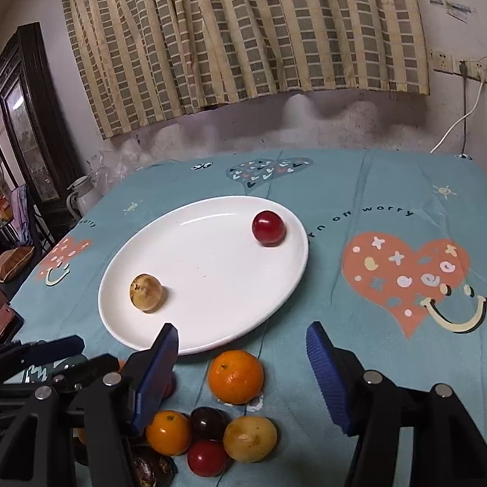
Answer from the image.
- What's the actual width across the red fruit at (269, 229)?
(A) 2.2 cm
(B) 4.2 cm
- B
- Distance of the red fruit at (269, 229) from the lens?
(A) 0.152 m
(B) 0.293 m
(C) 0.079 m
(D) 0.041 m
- B
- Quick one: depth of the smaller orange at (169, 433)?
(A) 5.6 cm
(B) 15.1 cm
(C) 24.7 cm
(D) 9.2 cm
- B
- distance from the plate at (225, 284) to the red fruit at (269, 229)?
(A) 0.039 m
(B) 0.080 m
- B
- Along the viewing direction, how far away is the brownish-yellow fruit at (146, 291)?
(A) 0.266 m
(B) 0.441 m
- A
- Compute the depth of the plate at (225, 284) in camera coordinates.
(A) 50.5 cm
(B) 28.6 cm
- B
